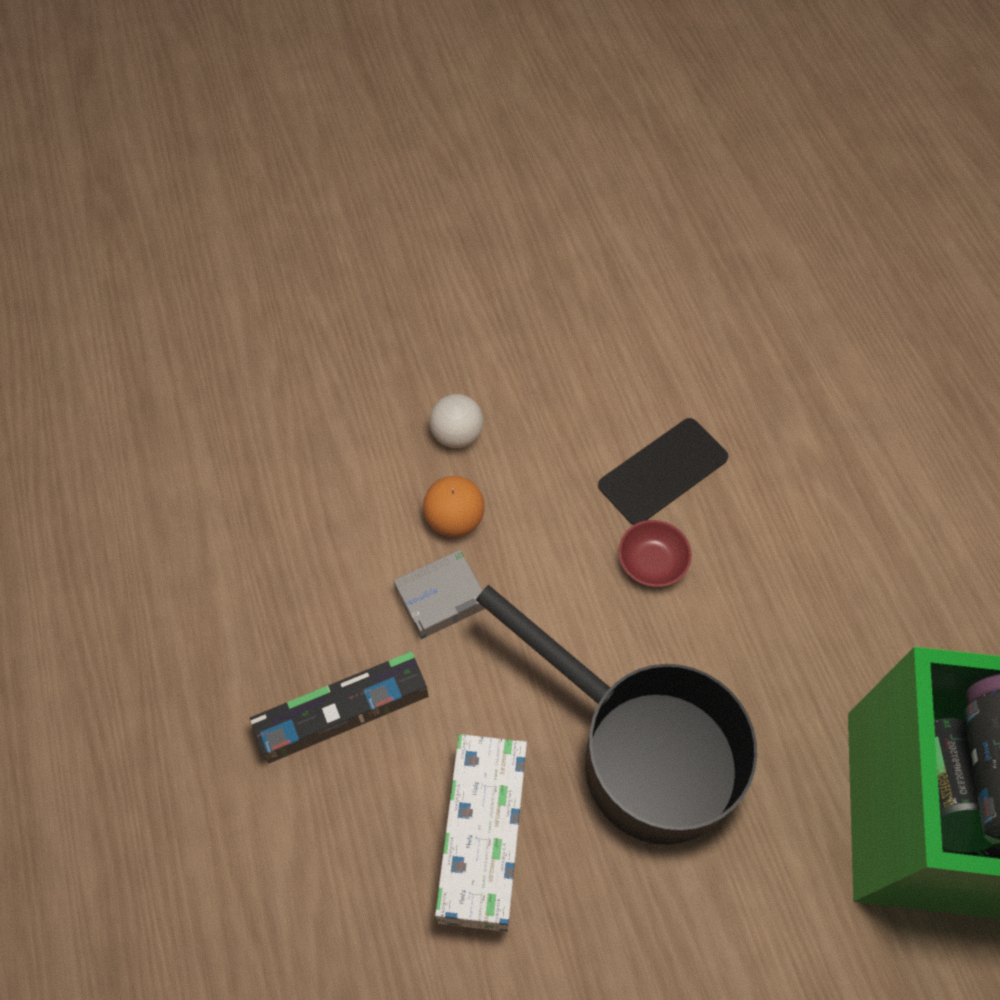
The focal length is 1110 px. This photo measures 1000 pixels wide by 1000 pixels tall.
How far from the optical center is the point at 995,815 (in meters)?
0.97

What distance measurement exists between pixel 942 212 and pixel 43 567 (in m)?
1.29

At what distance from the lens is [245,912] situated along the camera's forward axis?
113.7cm

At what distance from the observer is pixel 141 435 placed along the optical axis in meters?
1.40

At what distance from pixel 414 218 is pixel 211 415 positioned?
40.8 centimetres

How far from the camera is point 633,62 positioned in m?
1.70

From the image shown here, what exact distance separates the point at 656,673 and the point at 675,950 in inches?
10.93

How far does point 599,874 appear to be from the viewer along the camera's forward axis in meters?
1.16

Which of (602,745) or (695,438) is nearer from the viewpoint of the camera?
(602,745)

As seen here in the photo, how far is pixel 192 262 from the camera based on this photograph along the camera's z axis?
4.992ft

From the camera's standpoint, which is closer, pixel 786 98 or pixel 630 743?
pixel 630 743

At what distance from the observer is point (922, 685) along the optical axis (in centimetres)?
102.2

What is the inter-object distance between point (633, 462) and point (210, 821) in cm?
64.1

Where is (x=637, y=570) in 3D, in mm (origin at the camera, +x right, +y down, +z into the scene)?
(162, 83, 1308)

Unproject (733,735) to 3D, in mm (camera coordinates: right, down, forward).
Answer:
(251, 253, 1191)

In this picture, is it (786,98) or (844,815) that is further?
(786,98)

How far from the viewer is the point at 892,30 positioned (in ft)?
5.70

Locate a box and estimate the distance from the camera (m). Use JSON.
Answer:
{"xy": [339, 707], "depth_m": 1.197}

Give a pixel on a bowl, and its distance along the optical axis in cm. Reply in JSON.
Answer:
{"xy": [655, 553], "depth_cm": 131.9}
